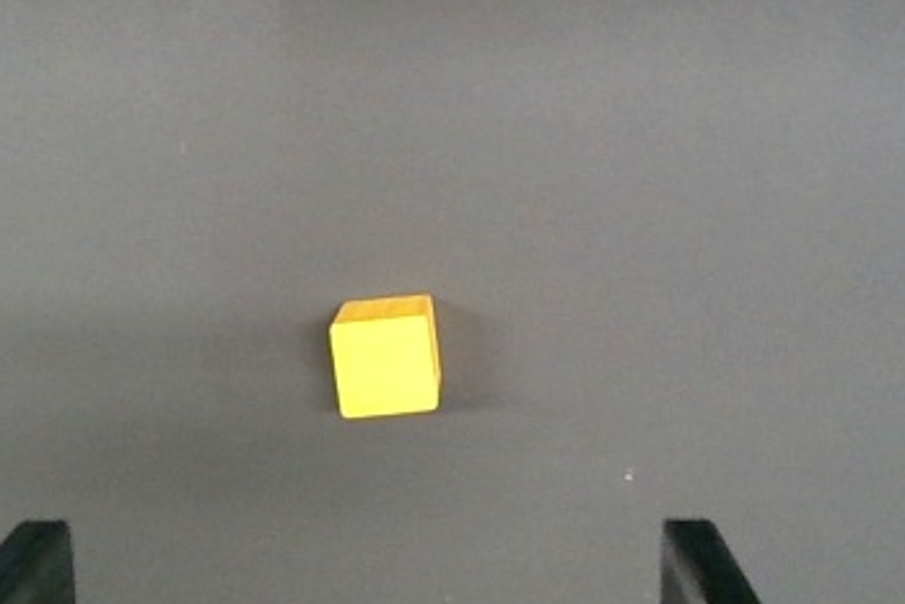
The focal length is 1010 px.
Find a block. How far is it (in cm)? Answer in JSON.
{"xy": [387, 359], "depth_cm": 51.3}
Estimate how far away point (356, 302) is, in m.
0.563
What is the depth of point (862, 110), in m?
0.537
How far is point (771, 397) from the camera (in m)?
0.557
